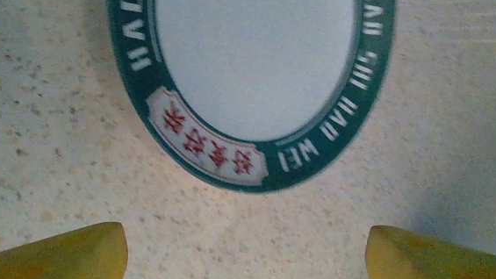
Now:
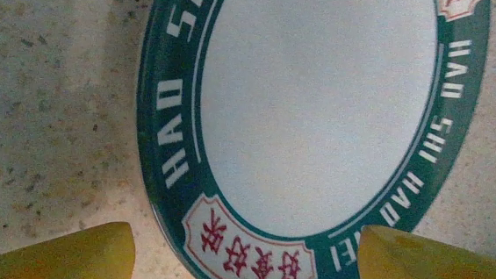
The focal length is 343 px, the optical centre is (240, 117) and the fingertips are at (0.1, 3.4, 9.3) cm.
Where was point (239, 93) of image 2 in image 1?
[186, 13]
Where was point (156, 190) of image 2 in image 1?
[124, 68]
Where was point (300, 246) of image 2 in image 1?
[251, 148]
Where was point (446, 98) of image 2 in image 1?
[368, 35]
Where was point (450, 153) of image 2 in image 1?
[377, 80]
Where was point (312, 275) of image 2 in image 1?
[263, 172]
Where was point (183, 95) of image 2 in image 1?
[141, 5]
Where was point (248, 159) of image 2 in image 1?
[199, 69]
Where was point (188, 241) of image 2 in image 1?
[152, 117]
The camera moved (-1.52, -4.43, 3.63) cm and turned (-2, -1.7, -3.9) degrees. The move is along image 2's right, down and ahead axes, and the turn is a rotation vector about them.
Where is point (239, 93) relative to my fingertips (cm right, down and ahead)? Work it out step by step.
Match in image 1: (186, 13)
Lens distortion: small
Corrected for the turn = (186, 13) rotated by (2, 1.7, 3.9) degrees = (203, -3)
Disparity in y = -3 - 93 = -96 px
Pixels from centre = -3 - 117 = -120 px
Depth = (focal length * move down - pixels from centre * move ahead) / disparity = (343 * (-4.43) - (-120) * 3.63) / (-96) = (-1519.49 - (-435.6)) / (-96) = -1083.89 / (-96) = 11.3 cm
Right of the camera = (x - centre x) * depth / focal length = (239 - 240) * 11.3 / 343 = 0.0 cm
Down from the camera = (y - centre y) * depth / focal length = (93 - 117) * 11.3 / 343 = -0.8 cm
Offset = (right, down, depth) - fingertips = (0.0, -0.8, 11.3) - (0.1, 3.4, 9.3) = (-0.1, -4.2, 2.0) cm
Would closing now pinch that exact spot? no
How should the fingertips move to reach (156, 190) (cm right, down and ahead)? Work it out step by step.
Match in image 1: (124, 68)
Lens distortion: small
Corrected for the turn = (124, 68) rotated by (2, 1.7, 3.9) degrees = (139, 49)
Disparity in y = 49 - 190 = -141 px
Pixels from centre = 49 - 117 = -68 px
Depth = (focal length * move down - pixels from centre * move ahead) / disparity = (343 * (-4.43) - (-68) * 3.63) / (-141) = (-1519.49 - (-246.84)) / (-141) = -1272.65 / (-141) = 9.0 cm
Right of the camera = (x - centre x) * depth / focal length = (156 - 240) * 9.0 / 343 = -2.2 cm
Down from the camera = (y - centre y) * depth / focal length = (190 - 117) * 9.0 / 343 = 1.9 cm
Offset = (right, down, depth) - fingertips = (-2.2, 1.9, 9.0) - (0.1, 3.4, 9.3) = (-2.3, -1.5, -0.3) cm
Would closing now pinch that exact spot? maybe
